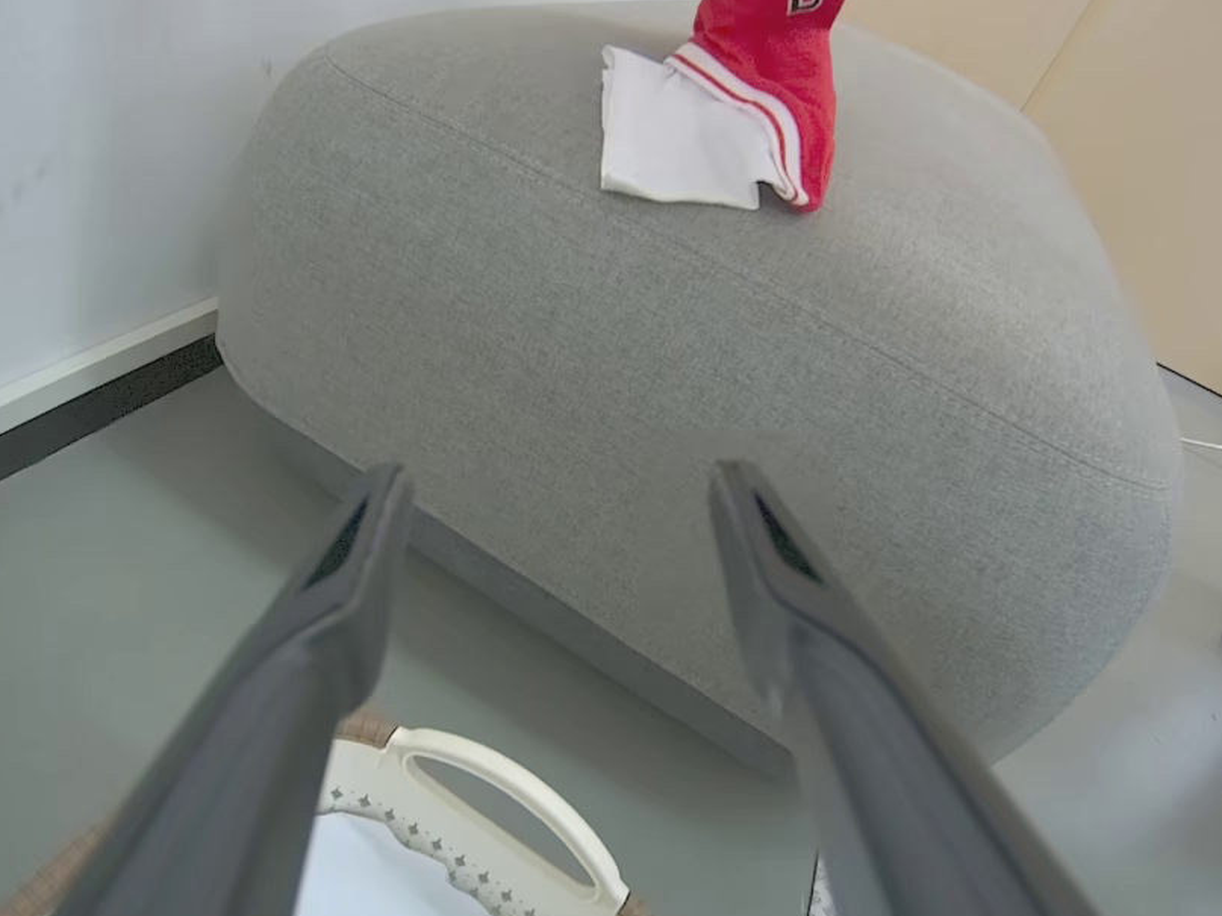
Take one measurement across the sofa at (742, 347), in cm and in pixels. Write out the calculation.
True size: about 52.5 cm
Edges: (305, 59), (1144, 612)
Size in pixels = sqrt((1144 - 305)^2 + (612 - 59)^2) = 1005 px
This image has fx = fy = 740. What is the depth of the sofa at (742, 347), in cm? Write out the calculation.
Distance from the camera = focal length * true size / size in pixels = 740 * 52.5 / 1005 = 38.7 cm
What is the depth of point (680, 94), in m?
0.385
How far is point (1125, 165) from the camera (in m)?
1.181
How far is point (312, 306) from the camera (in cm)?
43.5
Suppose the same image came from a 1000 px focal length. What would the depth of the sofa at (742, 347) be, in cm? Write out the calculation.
Distance from the camera = focal length * true size / size in pixels = 1000 * 52.5 / 1005 = 52.2 cm
